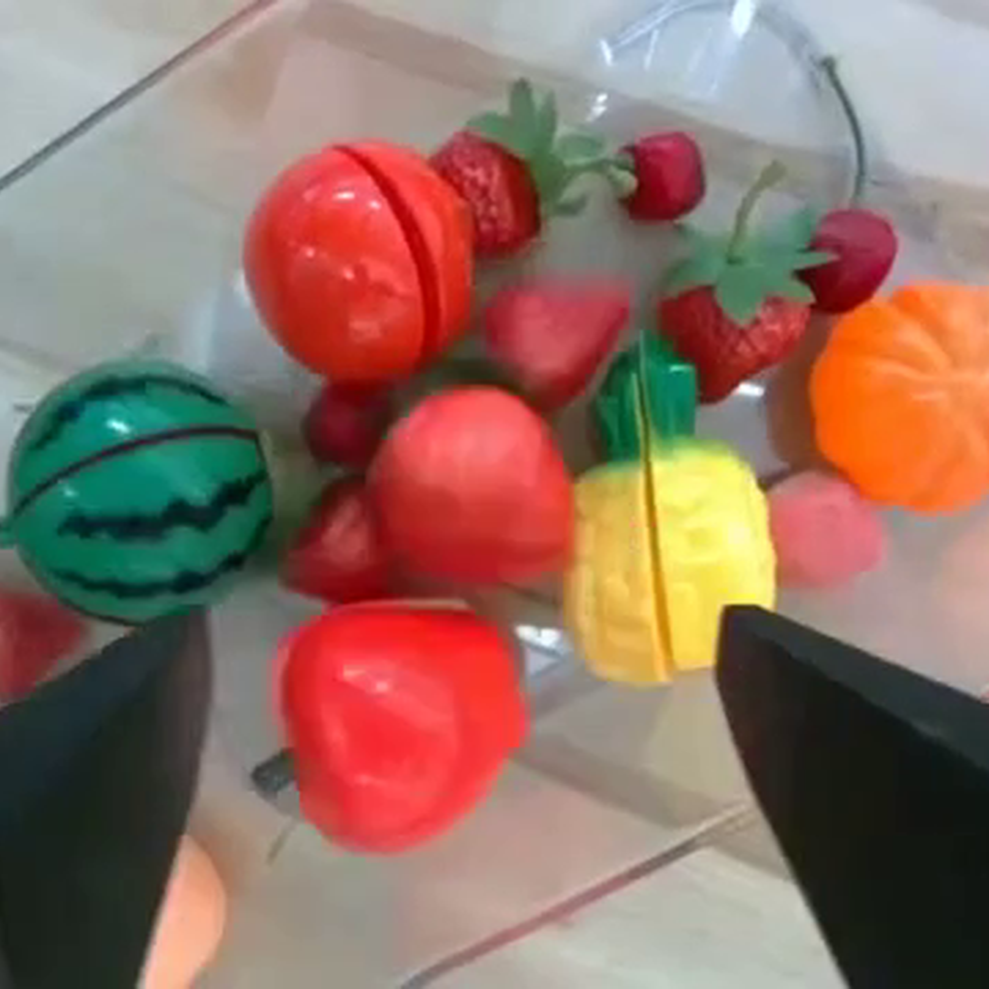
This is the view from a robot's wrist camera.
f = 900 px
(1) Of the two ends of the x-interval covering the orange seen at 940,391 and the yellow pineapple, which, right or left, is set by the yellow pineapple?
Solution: left
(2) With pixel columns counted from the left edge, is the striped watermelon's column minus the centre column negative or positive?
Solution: negative
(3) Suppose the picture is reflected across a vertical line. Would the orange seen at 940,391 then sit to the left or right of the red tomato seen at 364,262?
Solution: left
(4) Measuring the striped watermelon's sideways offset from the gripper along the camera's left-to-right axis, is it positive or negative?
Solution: negative
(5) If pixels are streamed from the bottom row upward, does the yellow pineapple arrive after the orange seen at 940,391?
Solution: no
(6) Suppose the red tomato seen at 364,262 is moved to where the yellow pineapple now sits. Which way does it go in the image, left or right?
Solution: right
